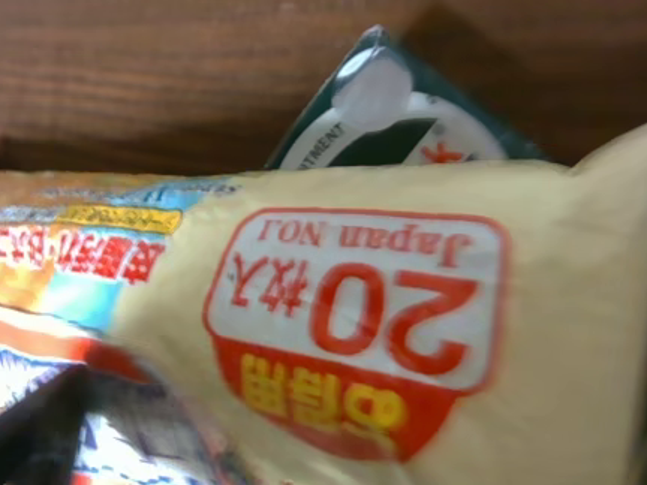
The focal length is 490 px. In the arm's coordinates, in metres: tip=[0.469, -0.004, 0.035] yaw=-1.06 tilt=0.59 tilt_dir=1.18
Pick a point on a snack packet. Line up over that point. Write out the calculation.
Snack packet: at (388, 318)
Spot straight below the gripper: (288, 397)
Offset right in the image ~ 0.027 m
Offset up in the image ~ 0.023 m
Image right, in the arm's axes = (cos(yaw), sin(yaw)) = (cos(-1.06), sin(-1.06)) = (0.489, -0.872)
Image up, in the arm's axes = (-sin(yaw), cos(yaw)) = (0.872, 0.489)
Move = offset right * image right + offset up * image up = 0.027 * (0.489, -0.872) + 0.023 * (0.872, 0.489) = (0.033, -0.012) m
New position = tip + move = (0.469, -0.004) + (0.033, -0.012) = (0.502, -0.016) m
Length of the move = sqrt(0.033**2 + (-0.012)**2) = 0.035 m
Lined up before the move (within 0.02 m)? 0.035 >= 0.02, so no
